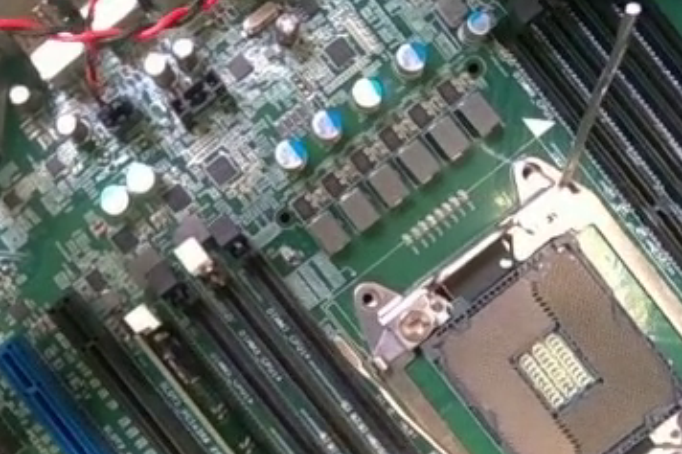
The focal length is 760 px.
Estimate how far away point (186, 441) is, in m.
0.214
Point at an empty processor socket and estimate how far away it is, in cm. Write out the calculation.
Position in the image: (552, 382)
Edge pixels: (493, 289), (626, 453)
Apparent size = √((626 - 493)² + (453 - 289)²) = 211 px
Real size ≈ 5.9 cm
Distance from the camera = focal length × real size / apparent size = 760 × 5.9 / 211 = 21.3 cm
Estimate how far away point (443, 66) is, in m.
0.211
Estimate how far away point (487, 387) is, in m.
0.211
